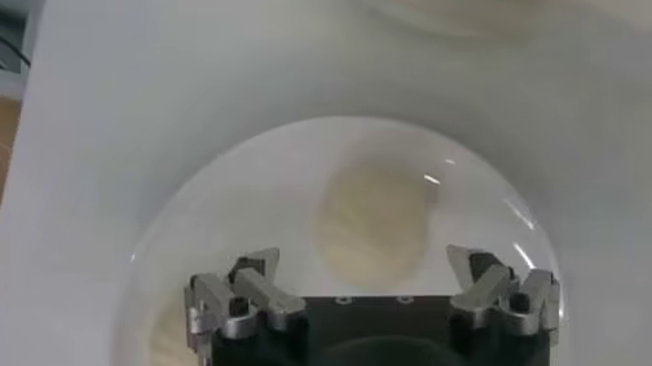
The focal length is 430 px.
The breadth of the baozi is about 7.9 cm.
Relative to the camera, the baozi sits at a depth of 30.1 cm.
